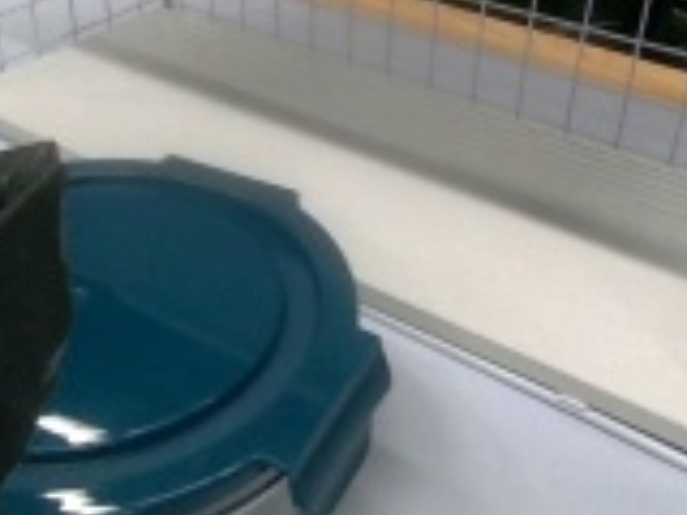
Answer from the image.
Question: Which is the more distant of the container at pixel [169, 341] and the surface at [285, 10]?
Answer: The surface at [285, 10]

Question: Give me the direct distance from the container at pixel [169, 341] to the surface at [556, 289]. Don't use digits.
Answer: Seven inches

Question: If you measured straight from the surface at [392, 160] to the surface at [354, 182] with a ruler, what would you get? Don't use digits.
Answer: One inch

